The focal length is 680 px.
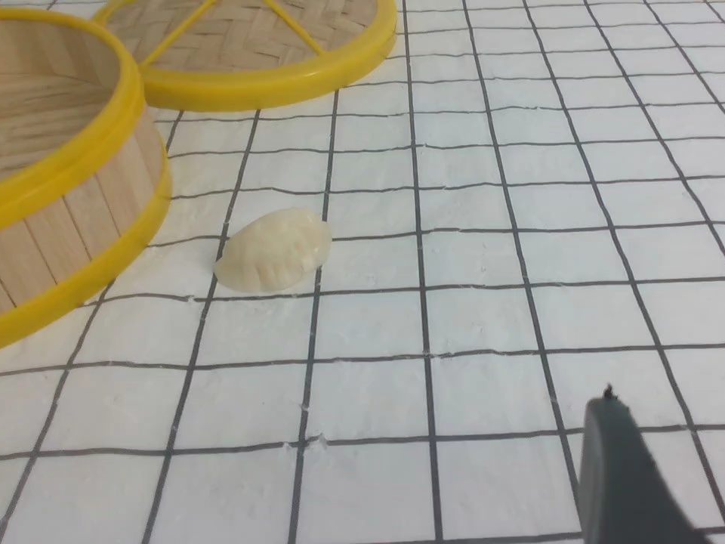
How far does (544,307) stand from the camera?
294 mm

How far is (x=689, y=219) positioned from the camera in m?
0.329

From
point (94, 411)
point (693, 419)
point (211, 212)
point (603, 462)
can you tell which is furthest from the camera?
point (211, 212)

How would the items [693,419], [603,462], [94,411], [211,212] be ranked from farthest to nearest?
[211,212] > [94,411] > [693,419] > [603,462]

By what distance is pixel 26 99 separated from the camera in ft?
1.327

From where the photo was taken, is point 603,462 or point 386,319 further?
point 386,319

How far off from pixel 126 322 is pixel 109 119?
0.293 feet

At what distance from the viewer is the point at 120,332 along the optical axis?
0.996 ft

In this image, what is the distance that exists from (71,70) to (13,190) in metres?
0.160

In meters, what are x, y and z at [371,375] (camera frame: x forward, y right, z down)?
(0.275, 0.004, 0.042)

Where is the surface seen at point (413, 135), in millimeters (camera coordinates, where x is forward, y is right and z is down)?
(407, 30, -81)

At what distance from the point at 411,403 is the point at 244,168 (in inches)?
7.45

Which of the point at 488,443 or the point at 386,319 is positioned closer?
the point at 488,443

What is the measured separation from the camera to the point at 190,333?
30.2 cm

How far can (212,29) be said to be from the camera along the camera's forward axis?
0.461m

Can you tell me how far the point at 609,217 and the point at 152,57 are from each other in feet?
0.997

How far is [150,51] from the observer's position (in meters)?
0.461

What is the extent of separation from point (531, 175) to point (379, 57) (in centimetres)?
16.3

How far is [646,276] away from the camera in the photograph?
303mm

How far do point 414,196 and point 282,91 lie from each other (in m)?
0.129

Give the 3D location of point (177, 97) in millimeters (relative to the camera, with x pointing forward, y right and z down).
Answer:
(441, -114, -108)

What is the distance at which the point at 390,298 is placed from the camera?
30.6 centimetres

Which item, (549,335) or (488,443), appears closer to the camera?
(488,443)
